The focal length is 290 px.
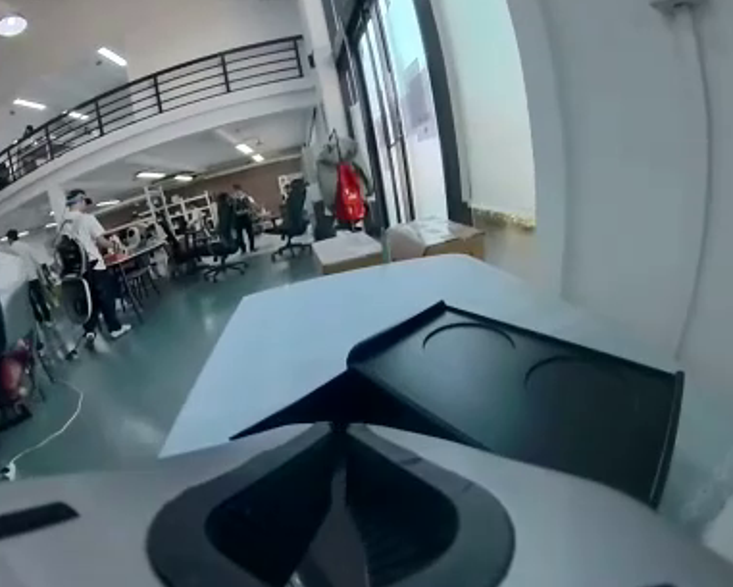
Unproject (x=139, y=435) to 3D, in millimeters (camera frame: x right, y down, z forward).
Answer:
(-1288, 836, 1299)

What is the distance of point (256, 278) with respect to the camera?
11.822 feet

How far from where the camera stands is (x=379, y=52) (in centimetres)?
196.2

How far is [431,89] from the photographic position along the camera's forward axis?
141.9cm

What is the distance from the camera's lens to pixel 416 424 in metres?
0.21

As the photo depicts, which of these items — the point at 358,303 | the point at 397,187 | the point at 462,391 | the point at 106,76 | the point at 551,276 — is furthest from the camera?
the point at 106,76

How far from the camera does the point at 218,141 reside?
13.767 feet

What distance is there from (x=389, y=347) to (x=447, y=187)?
1.55 meters

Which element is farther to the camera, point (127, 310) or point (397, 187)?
point (127, 310)

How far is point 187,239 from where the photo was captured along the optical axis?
399.1 centimetres

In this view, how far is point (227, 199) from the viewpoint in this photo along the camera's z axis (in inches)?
145.87

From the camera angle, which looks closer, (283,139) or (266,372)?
(266,372)

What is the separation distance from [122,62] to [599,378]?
20.819 ft

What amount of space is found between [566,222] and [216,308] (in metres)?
3.07

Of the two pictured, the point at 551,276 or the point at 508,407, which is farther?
the point at 551,276

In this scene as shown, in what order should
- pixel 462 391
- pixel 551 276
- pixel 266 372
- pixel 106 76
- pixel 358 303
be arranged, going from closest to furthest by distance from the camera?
pixel 462 391, pixel 266 372, pixel 358 303, pixel 551 276, pixel 106 76

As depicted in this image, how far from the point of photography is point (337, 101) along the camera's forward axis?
355.9 centimetres

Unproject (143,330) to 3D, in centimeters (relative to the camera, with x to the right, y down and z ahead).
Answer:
(-237.4, 40.5, 260.0)

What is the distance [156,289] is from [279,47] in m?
4.23

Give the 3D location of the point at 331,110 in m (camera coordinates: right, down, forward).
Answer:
(-0.443, -2.521, 3.594)

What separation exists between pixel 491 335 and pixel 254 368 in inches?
13.06

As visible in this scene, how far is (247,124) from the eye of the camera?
13.558 ft

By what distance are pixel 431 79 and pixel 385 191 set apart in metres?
1.59
